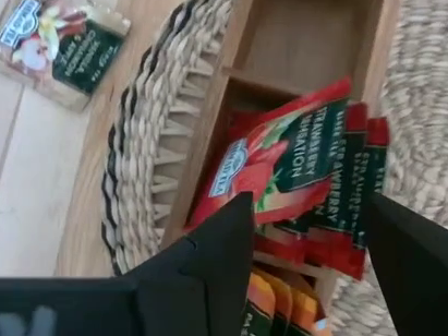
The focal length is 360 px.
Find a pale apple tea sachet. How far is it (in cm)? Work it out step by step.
Pixel: (52, 44)
Edges: (2, 14), (108, 68)
Size in pixels = sqrt((108 - 2)^2 + (68 - 14)^2) = 119 px
Real size ≈ 7.2 cm
Distance = focal length * real size / size in pixels = 360 * 7.2 / 119 = 21.8 cm
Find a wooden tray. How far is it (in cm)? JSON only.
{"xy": [312, 24], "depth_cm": 21.5}
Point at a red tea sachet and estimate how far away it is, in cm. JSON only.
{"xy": [276, 164], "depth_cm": 14.2}
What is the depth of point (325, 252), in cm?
14.3
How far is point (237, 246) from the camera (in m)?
0.080
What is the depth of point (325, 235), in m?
0.144
